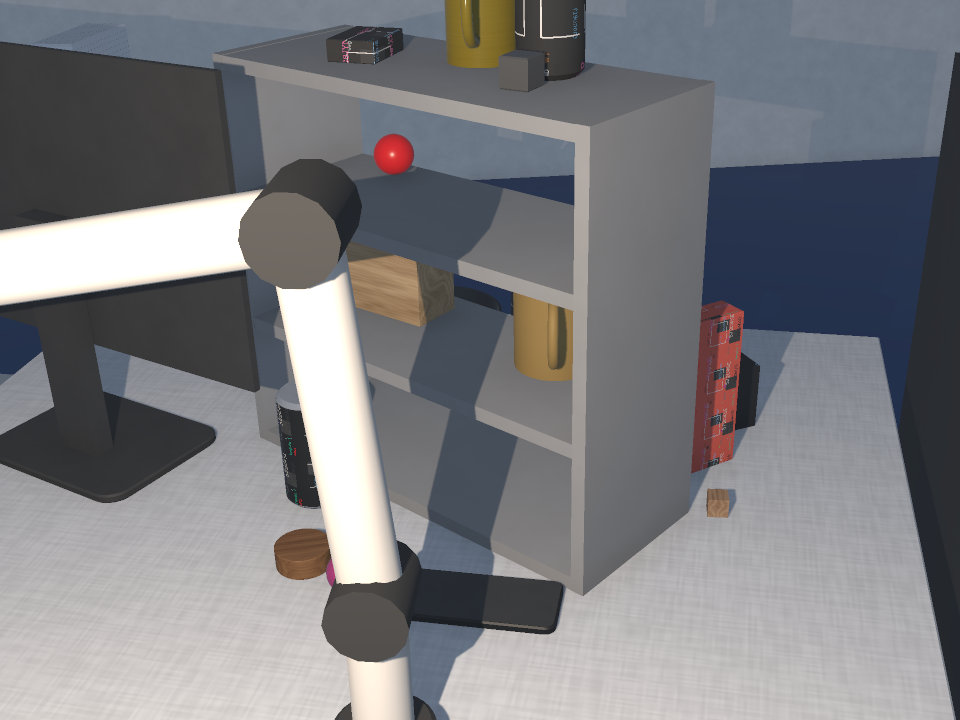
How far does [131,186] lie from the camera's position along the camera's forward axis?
1.133 meters

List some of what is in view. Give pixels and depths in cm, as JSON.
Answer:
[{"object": "ball", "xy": [393, 154], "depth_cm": 122.5}, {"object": "monitor", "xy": [99, 164], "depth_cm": 114.5}]

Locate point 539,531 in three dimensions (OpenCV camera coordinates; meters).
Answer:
(0.058, 0.166, 1.142)

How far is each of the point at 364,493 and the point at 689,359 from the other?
0.435m

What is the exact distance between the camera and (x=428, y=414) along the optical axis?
1.358 m

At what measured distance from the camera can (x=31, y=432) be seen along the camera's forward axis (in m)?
1.353

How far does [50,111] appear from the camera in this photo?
3.782 feet

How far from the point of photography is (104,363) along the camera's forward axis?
1532 millimetres

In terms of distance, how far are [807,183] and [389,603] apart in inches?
153.23

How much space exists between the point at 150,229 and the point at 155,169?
0.427 metres

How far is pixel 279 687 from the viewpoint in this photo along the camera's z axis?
976 mm

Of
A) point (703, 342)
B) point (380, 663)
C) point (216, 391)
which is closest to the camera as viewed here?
point (380, 663)

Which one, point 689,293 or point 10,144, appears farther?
point 10,144

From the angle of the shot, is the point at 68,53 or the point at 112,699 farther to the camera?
the point at 68,53

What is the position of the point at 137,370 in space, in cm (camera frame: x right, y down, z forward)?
(-43.8, 1.3, 151.1)

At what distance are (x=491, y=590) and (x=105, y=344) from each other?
1.642 feet

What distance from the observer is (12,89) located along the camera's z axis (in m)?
1.171

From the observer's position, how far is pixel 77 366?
1251 millimetres
